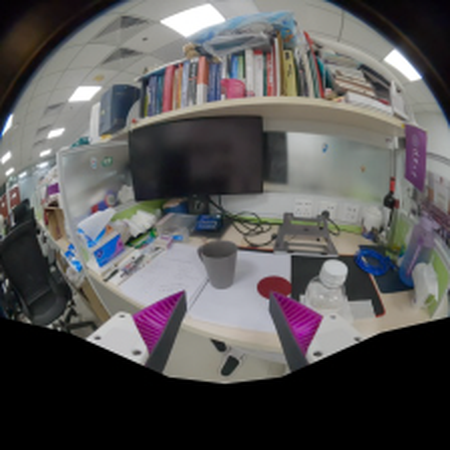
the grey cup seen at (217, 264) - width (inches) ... 3
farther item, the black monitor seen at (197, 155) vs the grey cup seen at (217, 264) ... black monitor
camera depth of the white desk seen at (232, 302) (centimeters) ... 37
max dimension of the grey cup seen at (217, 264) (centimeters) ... 12
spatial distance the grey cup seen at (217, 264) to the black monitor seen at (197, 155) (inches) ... 18
